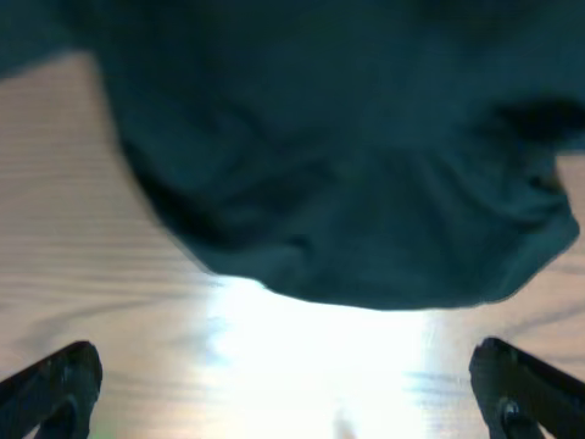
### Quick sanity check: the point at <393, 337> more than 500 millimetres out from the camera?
No

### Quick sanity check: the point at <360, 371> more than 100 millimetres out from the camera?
Yes

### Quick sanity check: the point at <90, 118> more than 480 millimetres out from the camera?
No

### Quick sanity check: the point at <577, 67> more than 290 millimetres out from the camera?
No

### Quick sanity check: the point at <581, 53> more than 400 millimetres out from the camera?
No

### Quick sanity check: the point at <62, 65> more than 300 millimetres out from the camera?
No

